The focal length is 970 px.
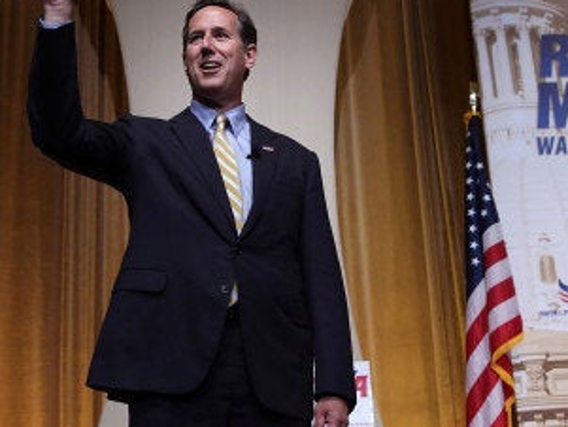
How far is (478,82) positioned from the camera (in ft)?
12.7

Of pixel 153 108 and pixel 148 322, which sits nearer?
pixel 148 322

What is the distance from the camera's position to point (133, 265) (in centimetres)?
165

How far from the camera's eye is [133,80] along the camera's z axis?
379 centimetres

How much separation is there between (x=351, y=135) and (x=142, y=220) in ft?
7.12

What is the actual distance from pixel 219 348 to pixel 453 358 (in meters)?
2.12

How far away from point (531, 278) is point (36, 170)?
6.26 ft

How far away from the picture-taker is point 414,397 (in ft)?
11.4

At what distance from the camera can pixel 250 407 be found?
157 centimetres

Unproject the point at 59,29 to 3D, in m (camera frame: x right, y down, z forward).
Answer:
(-0.36, -0.30, 1.56)

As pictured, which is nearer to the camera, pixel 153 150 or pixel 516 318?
pixel 153 150

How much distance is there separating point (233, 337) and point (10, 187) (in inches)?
88.3

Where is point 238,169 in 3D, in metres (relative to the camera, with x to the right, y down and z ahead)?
(-0.08, -0.08, 1.80)

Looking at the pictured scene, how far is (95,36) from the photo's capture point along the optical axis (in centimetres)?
381

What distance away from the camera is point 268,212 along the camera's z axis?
174cm

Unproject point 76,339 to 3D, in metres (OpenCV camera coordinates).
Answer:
(-0.74, 0.45, 3.48)

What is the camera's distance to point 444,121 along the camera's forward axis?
12.5ft

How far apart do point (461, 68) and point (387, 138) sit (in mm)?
444

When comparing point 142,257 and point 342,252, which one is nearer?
point 142,257

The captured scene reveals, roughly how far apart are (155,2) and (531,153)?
1.61 metres

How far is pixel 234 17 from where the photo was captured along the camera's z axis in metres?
1.91
